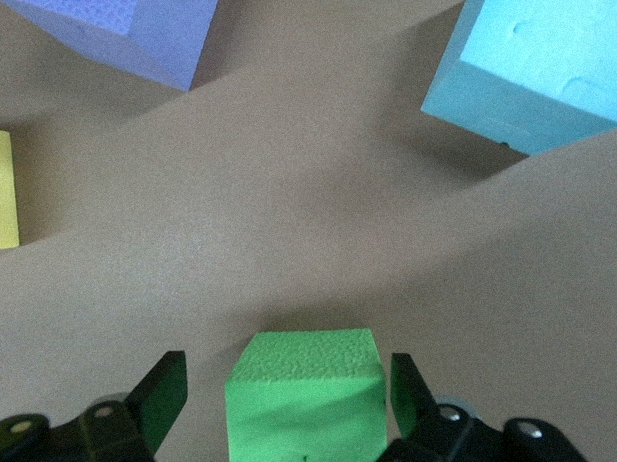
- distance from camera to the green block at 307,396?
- Approximately 0.137 m.
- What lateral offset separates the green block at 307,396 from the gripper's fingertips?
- Right by 0.009 m.
